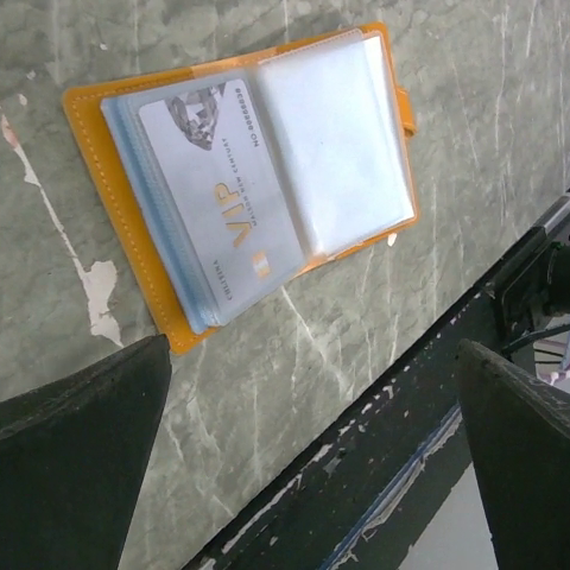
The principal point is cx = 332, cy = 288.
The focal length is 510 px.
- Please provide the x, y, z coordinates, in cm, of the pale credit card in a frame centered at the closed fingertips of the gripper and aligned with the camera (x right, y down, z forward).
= (-4.5, -8.1, 5.2)
